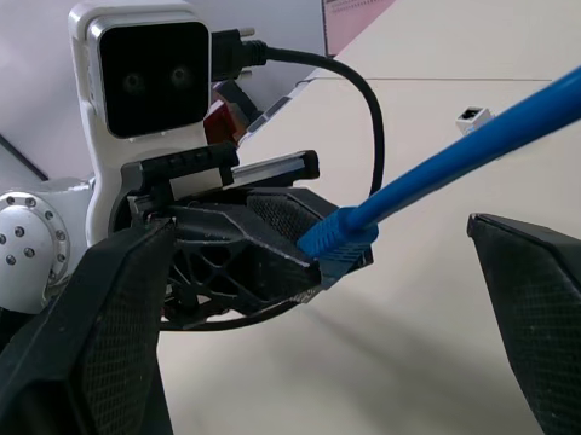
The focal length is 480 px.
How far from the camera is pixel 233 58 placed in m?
0.187

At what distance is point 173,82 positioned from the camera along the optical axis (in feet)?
0.543

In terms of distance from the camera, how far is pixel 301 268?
0.097m

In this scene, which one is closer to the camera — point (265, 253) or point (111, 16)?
point (265, 253)

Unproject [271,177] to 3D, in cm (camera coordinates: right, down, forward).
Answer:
(-0.7, -1.5, 18.1)

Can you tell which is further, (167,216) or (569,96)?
(167,216)

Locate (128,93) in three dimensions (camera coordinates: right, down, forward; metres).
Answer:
(-0.055, -0.042, 0.159)

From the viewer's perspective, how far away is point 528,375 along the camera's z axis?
3.23 inches

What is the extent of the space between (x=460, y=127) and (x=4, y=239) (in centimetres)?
31.3

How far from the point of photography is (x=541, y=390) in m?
0.078

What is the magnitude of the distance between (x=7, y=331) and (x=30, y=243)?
0.066 metres

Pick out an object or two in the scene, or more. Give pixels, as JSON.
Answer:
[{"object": "white coupler", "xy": [472, 119]}]

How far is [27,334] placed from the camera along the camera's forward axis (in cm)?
6.1

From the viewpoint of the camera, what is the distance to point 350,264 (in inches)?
3.86

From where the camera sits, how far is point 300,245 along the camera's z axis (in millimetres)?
101

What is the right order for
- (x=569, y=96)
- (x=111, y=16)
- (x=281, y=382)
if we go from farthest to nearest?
1. (x=281, y=382)
2. (x=111, y=16)
3. (x=569, y=96)

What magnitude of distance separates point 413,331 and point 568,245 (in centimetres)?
20.5

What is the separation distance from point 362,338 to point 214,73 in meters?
0.183
